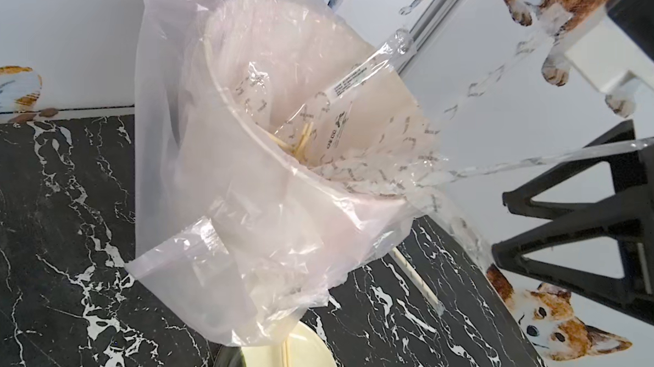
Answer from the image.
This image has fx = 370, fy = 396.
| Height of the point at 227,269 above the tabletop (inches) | 7 |
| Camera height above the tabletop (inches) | 15 |
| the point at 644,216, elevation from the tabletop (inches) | 13 |
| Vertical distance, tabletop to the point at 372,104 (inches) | 9 |
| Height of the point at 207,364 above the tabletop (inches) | 0 |
